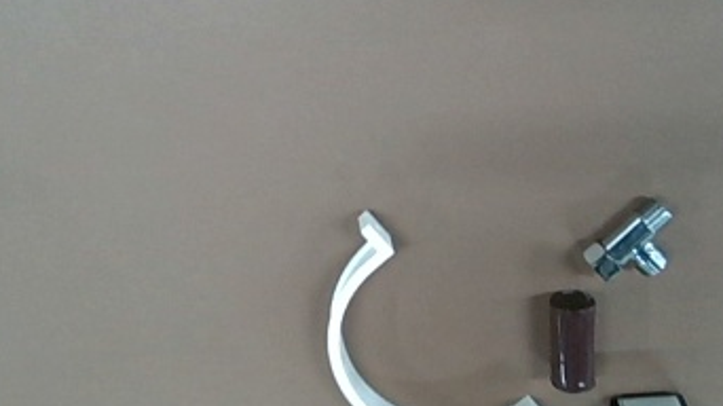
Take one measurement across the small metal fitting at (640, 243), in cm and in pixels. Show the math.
Real size ≈ 5.8 cm
Edge pixels: (603, 279), (671, 215)
Apparent size = √((671 - 603)² + (279 - 215)²) = 93 px
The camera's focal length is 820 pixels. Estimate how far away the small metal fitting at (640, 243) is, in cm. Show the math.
Depth = focal length × real size / apparent size = 820 × 5.8 / 93 = 51.1 cm
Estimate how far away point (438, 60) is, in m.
0.496
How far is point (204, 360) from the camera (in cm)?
55.9
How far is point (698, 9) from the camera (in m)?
0.487
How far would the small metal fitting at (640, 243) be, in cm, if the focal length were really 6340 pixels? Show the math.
Depth = focal length × real size / apparent size = 6340 × 5.8 / 93 = 395.4 cm
